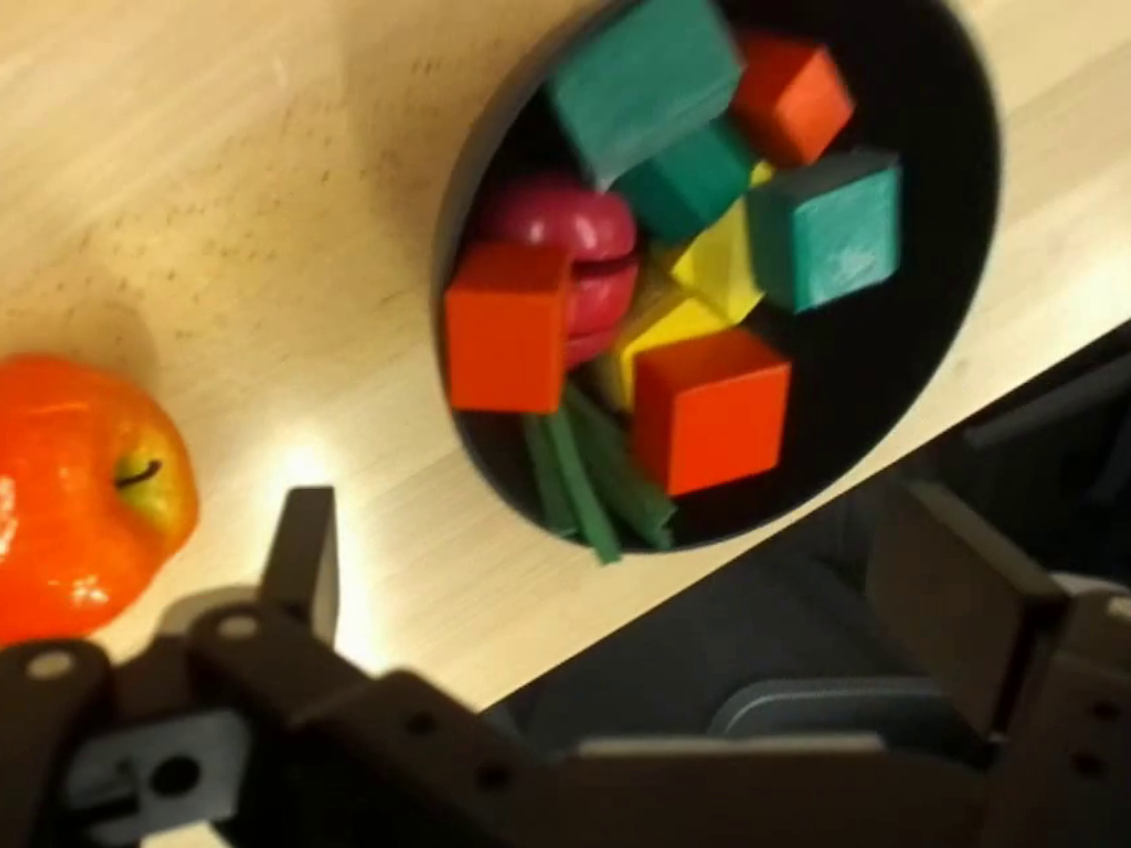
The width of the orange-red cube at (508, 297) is 3 cm.
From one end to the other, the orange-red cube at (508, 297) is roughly 5 cm.
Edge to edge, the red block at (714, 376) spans 5 cm.
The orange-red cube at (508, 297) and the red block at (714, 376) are 7 cm apart.
